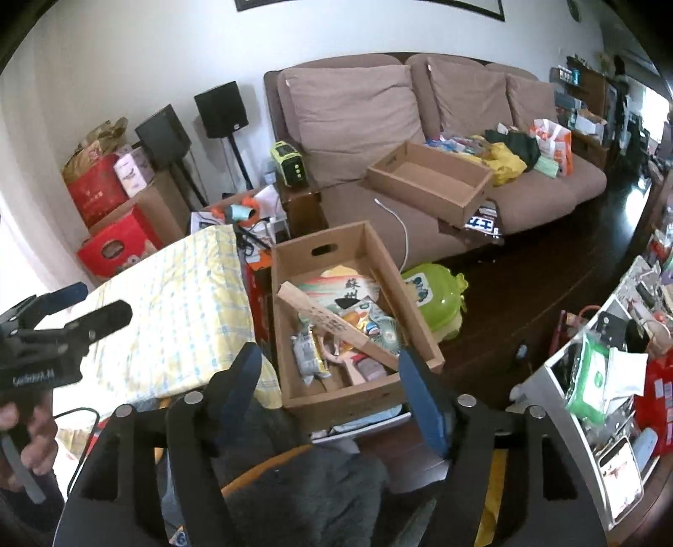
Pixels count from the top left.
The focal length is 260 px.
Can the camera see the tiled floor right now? No.
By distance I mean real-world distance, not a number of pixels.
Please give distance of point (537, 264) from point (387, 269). About 104.8 centimeters apart.
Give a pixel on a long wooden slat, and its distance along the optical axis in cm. (337, 328), 43.1 centimeters
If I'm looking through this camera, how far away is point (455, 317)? Roughly 62.0 centimeters.
